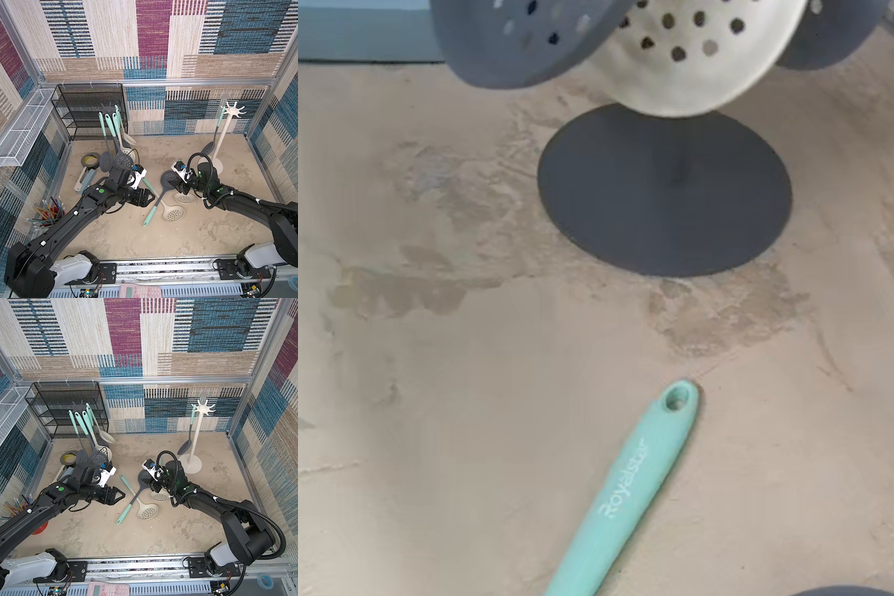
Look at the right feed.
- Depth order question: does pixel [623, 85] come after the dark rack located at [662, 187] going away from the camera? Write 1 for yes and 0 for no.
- 0
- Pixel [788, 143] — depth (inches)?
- I'd estimate 17.0 in.
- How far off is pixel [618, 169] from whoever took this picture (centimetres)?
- 40.7 cm.
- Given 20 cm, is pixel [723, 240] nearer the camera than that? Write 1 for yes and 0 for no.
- 0
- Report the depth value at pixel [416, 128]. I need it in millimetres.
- Maybe 435 mm.
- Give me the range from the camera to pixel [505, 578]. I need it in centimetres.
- Approximately 26.0 cm.
